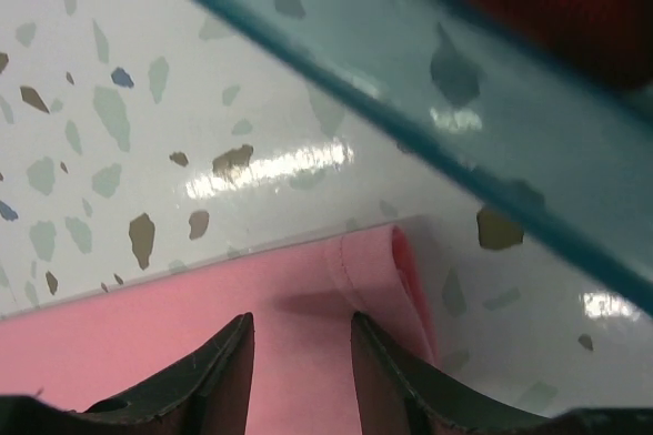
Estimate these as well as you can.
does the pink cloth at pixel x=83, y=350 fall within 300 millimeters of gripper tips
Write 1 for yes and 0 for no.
1
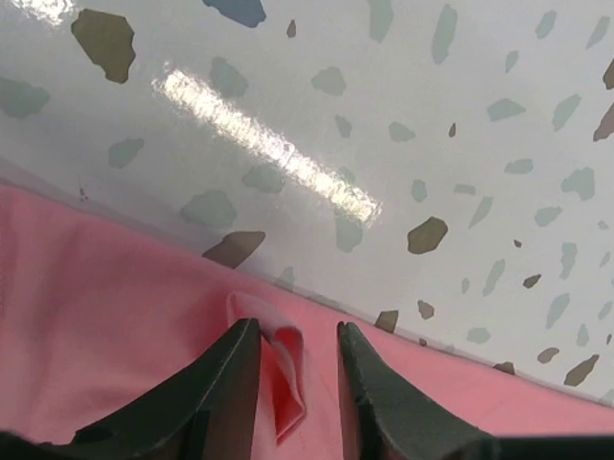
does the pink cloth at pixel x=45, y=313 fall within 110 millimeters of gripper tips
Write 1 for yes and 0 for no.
1
